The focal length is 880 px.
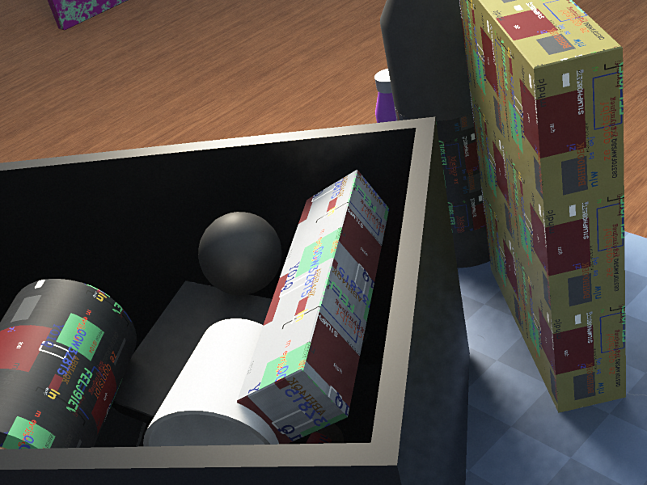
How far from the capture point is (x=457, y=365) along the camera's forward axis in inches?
24.59

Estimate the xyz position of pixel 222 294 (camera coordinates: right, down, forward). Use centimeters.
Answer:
(-7.0, 3.6, 61.7)

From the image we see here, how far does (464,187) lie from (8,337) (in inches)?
15.88

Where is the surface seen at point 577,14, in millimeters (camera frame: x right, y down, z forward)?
(156, -140, 542)

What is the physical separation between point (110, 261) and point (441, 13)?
12.89 inches

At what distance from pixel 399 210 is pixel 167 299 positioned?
0.705 ft

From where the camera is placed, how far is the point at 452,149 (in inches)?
29.39

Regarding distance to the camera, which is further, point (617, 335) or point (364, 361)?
point (364, 361)

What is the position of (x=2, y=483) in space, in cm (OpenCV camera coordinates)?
(-15.2, 11.4, 41.7)

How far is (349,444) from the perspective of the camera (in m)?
0.380

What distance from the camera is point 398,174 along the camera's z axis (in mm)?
620

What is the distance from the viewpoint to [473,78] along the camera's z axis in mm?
677

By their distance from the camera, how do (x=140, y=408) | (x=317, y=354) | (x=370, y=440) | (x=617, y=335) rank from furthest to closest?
(x=370, y=440) → (x=617, y=335) → (x=140, y=408) → (x=317, y=354)

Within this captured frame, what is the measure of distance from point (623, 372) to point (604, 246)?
0.118 m

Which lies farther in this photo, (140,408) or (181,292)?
(181,292)

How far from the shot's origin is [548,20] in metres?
0.544

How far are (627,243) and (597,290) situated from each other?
22.7 cm

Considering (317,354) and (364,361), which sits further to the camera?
(364,361)

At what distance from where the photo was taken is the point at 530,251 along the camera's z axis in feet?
2.037

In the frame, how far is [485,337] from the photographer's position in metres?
0.737

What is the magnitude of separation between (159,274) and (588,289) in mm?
331

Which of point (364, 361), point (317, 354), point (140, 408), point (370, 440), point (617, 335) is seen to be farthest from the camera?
point (364, 361)

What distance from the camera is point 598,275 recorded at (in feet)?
1.922
